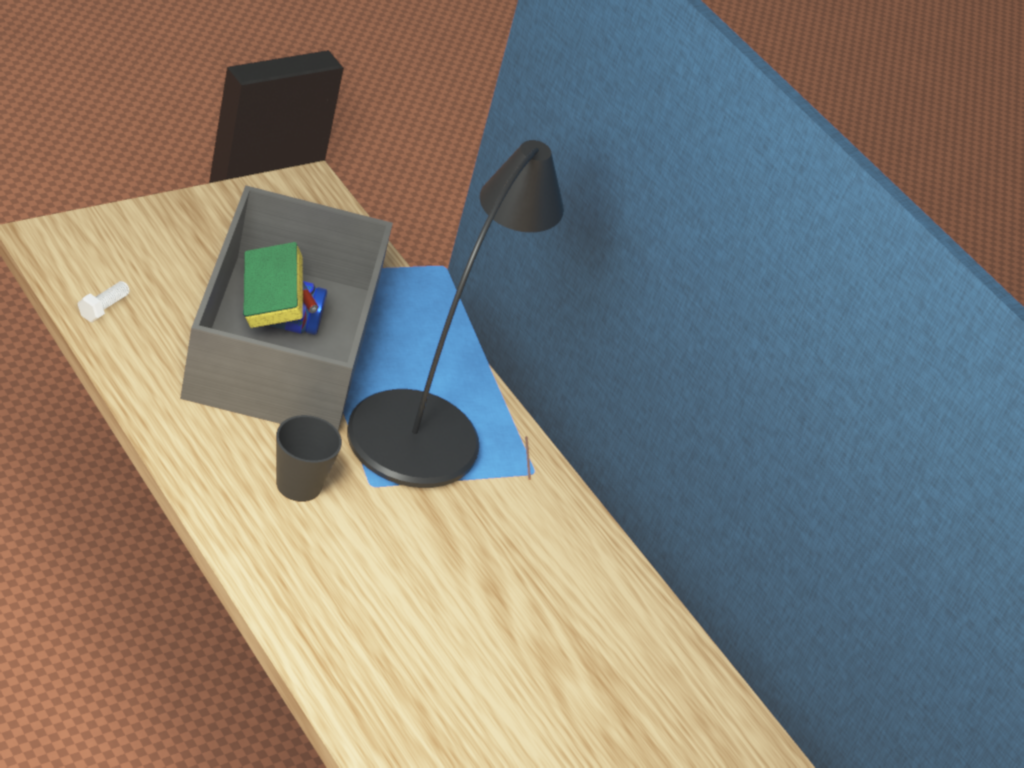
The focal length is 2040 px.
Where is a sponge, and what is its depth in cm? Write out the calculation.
Position in the image: (273, 284)
Opposite edges: (244, 285), (301, 283)
Span in pixels = √((301 − 244)² + (285 − 283)²) = 57 px
Real span ≈ 7.5 cm
Depth = focal length × real span / span in pixels = 2040 × 7.5 / 57 = 268.4 cm
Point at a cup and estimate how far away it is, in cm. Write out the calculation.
Position in the image: (305, 456)
Opposite edges: (309, 415), (309, 500)
Span in pixels = 500 − 415 = 85 px
Real span ≈ 10.2 cm
Depth = focal length × real span / span in pixels = 2040 × 10.2 / 85 = 244.8 cm
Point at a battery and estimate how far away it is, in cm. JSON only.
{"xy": [309, 299], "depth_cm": 260.4}
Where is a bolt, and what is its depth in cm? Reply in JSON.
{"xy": [101, 301], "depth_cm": 260.8}
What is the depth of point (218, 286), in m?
2.593
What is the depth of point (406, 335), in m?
2.726
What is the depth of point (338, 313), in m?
2.723
